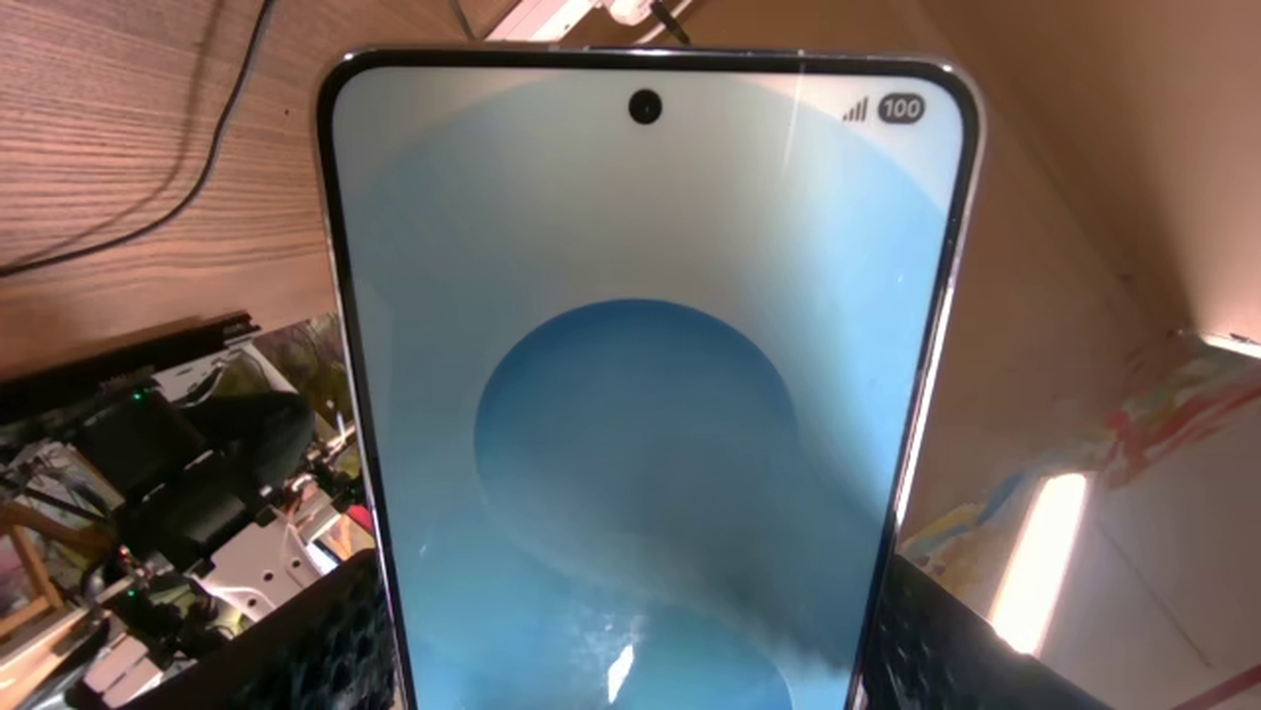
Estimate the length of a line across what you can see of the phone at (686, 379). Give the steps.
True size ≈ 7.2 cm
Edges: (353, 379), (930, 379)
Size in pixels = 930 - 353 = 577 px
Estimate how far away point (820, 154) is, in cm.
6.9
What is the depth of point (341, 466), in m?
2.123
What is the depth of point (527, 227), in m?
0.073
